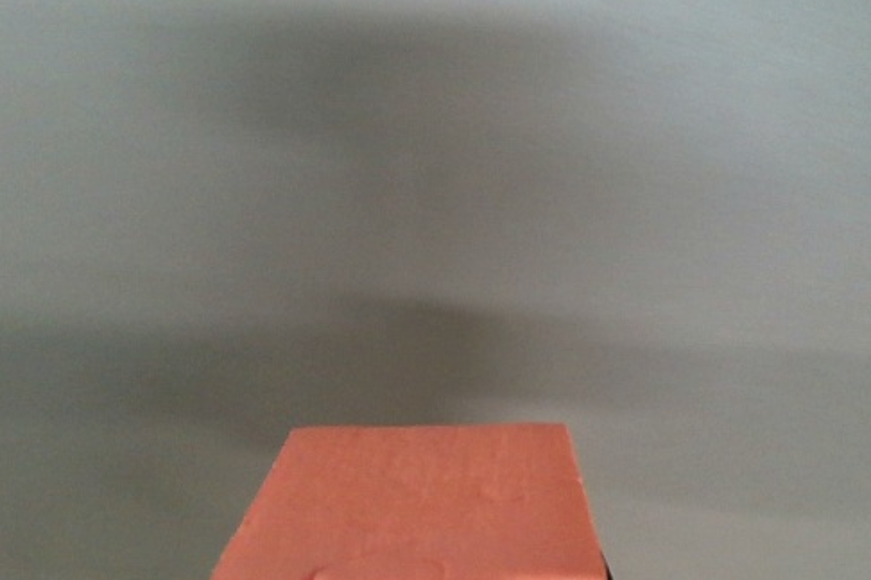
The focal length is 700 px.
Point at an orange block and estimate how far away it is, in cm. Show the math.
Location: (407, 577)
Endpoints: (214, 574), (604, 574)
Apparent size = 604 - 214 = 390 px
Actual size ≈ 5.7 cm
Distance = focal length * actual size / apparent size = 700 * 5.7 / 390 = 10.2 cm
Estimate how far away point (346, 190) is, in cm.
22.7
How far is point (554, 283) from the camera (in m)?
0.23
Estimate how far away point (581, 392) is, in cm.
24.6
